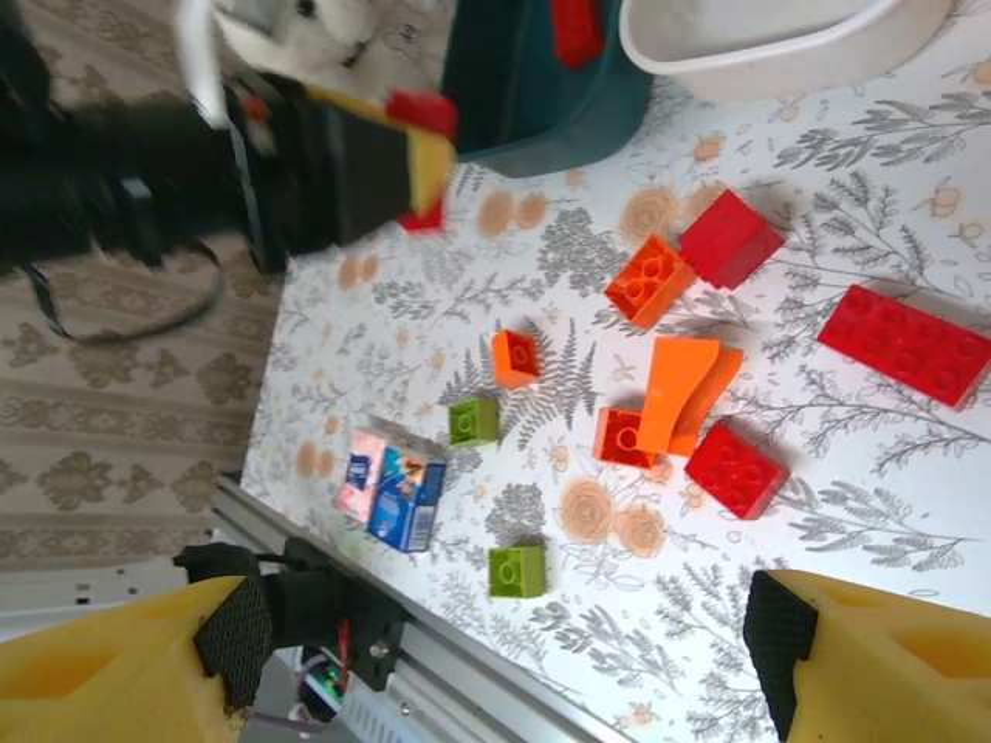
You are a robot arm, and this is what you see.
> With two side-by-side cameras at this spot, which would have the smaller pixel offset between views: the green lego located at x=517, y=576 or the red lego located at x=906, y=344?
The green lego.
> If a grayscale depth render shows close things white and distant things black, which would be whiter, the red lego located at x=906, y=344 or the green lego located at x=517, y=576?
The red lego.
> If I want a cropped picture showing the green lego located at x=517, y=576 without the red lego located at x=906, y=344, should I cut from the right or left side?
Right.
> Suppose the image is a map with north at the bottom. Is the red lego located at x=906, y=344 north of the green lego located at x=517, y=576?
No.
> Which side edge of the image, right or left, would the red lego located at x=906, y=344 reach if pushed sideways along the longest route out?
Left.
